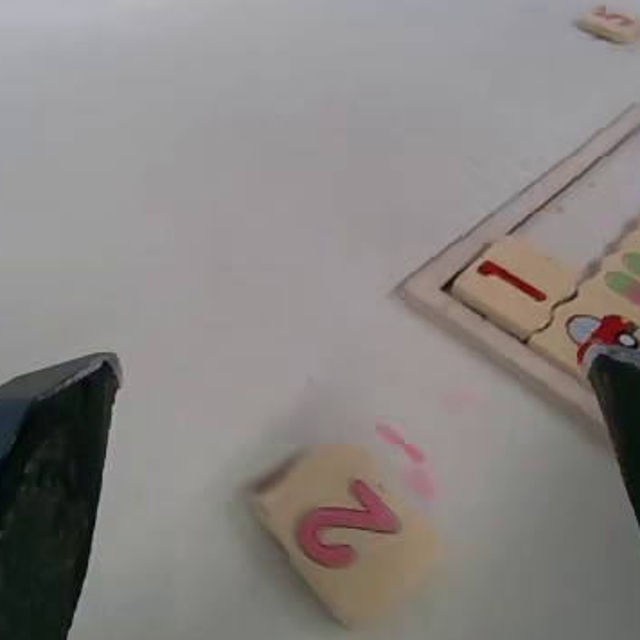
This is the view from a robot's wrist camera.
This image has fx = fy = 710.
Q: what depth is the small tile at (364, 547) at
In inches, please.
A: Approximately 5.9 in.
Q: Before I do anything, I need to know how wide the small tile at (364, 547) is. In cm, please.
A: 3.6 cm or so.
